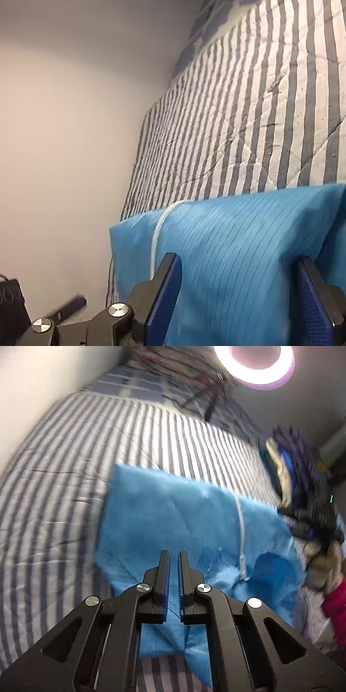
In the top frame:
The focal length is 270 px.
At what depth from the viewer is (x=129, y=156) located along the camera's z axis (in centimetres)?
58.4

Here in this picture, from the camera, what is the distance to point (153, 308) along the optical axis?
80 millimetres

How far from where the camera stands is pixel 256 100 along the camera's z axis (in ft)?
0.706

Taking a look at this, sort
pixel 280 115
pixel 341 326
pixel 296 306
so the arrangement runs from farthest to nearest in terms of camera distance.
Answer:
pixel 280 115
pixel 296 306
pixel 341 326

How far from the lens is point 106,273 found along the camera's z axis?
0.518 m

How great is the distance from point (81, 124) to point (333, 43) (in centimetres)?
51.4

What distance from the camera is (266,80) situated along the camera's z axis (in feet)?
0.684

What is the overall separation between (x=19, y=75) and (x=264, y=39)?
0.535 m

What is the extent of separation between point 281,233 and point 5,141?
0.562 meters

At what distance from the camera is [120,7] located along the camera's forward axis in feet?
2.087

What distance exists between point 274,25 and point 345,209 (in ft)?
0.629

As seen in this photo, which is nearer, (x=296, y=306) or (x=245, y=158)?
(x=296, y=306)

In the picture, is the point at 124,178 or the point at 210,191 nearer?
the point at 210,191

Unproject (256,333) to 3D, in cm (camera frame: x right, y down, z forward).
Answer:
(3.2, 6.8, 9.3)

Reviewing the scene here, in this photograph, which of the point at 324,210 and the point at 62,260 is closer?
the point at 324,210

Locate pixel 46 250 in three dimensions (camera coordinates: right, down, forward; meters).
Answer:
(-0.264, 0.150, 0.483)

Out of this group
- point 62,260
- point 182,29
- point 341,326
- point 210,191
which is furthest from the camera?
point 182,29

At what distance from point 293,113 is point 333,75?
4.0 centimetres

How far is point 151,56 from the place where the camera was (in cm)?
65.0

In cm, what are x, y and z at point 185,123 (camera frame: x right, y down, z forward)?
(1.5, -6.5, 35.0)

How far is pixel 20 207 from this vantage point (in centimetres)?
47.6

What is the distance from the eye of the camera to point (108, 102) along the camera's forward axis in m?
0.588

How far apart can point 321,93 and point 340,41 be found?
0.136 feet
